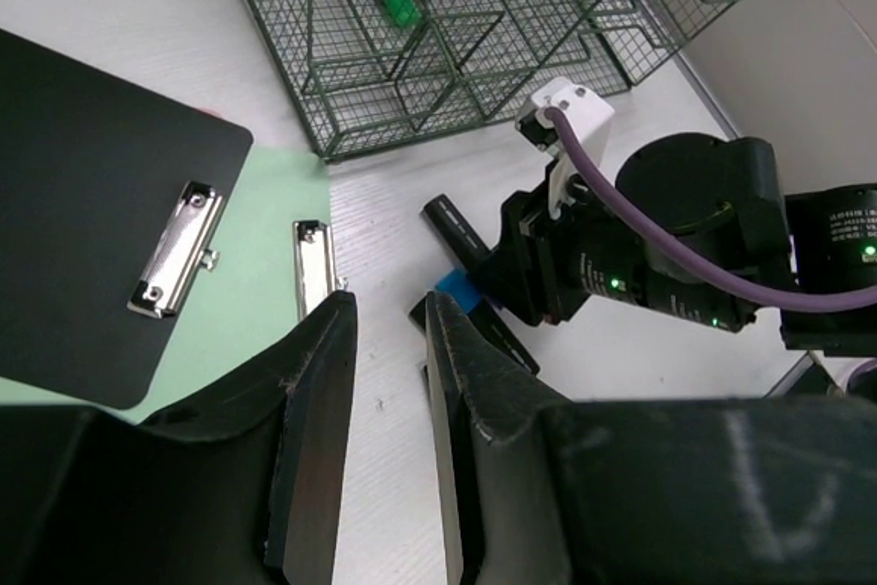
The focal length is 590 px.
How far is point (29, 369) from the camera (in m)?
0.339
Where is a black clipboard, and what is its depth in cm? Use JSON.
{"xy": [61, 164], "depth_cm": 39.1}
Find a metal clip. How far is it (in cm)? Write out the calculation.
Position in the image: (182, 252)
Endpoints: (155, 316), (216, 192)
Apparent size = √((216 − 155)² + (316 − 192)²) = 138 px
Real size ≈ 9.6 cm
Distance = focal length × real size / apparent size = 590 × 9.6 / 138 = 41.0 cm
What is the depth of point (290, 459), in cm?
7.4
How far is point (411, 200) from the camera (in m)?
0.494
